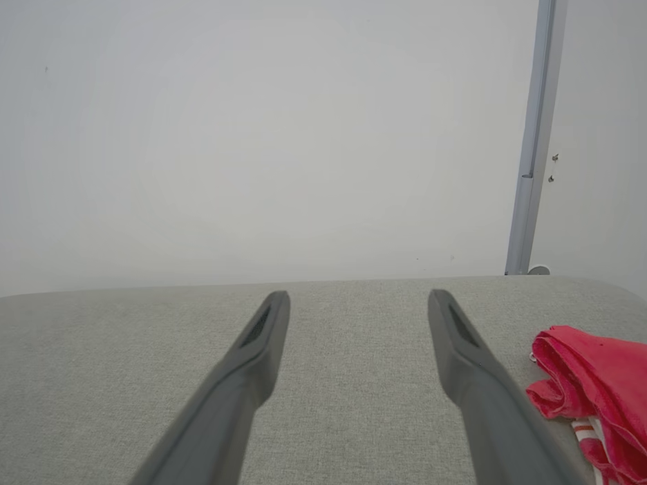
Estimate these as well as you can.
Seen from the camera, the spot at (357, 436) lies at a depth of 10.3 in.
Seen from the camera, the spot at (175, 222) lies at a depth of 26.7 in.
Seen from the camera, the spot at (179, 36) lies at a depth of 21.1 in.
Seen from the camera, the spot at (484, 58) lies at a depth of 19.8 in.
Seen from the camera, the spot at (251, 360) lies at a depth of 3.4 in.
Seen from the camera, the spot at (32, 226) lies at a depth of 28.1 in.
